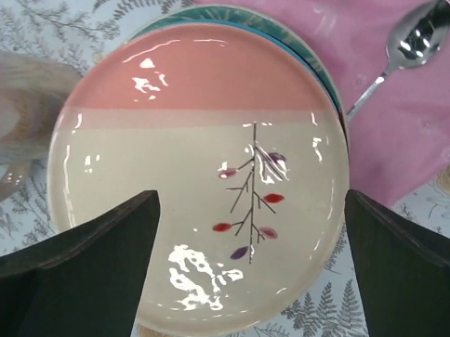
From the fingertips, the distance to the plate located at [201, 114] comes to 115 mm.
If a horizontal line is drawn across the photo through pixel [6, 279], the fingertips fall above it.
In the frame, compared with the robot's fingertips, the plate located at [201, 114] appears higher.
